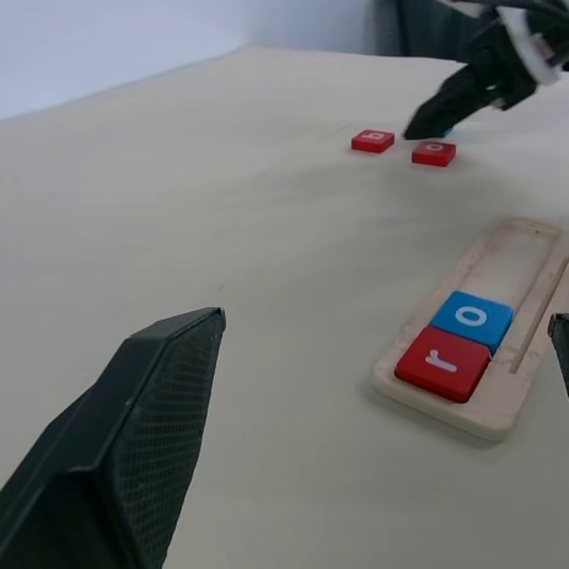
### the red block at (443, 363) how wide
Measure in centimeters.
3.0 centimeters

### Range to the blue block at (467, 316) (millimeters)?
212 millimeters

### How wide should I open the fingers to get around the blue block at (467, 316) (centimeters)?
2.9 centimeters

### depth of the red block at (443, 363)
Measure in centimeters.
18.9 centimeters

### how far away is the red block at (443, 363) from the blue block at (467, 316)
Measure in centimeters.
3.2 centimeters

